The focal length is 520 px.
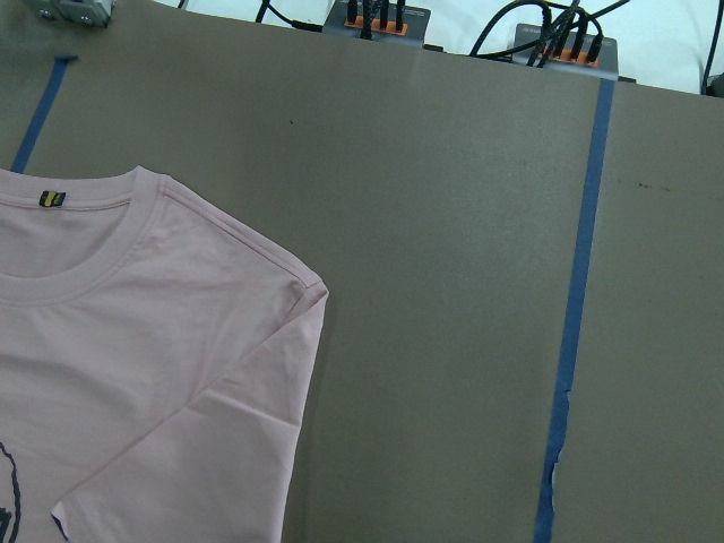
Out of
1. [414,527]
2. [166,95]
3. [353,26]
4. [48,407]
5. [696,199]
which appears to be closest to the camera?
[414,527]

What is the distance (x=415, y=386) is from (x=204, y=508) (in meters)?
0.146

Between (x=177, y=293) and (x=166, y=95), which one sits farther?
(x=166, y=95)

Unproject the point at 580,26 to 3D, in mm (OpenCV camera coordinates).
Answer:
(184, -206, 441)

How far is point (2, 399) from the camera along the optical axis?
0.334 metres

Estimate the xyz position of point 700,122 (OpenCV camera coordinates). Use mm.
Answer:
(238, -104, 368)

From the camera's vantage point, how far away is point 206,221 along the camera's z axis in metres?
0.362

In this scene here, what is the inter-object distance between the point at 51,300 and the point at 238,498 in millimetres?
182

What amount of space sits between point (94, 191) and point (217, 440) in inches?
7.71

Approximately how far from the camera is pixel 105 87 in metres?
0.393

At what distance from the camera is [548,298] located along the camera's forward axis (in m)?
0.339

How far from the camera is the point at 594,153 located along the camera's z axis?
1.197ft

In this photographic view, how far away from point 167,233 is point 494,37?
34.5 centimetres

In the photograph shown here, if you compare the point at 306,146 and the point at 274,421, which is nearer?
the point at 274,421

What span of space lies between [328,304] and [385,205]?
0.079 meters

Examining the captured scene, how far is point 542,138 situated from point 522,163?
0.025 meters

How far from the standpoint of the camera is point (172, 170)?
0.373m

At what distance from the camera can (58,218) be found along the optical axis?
36.6 centimetres

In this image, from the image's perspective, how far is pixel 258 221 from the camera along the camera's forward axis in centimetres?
36.1

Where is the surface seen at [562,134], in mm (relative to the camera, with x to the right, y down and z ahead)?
(141, -96, 370)

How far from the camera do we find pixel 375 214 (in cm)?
35.9

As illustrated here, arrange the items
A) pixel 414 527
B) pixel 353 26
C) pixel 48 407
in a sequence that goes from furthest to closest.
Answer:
pixel 353 26 → pixel 48 407 → pixel 414 527
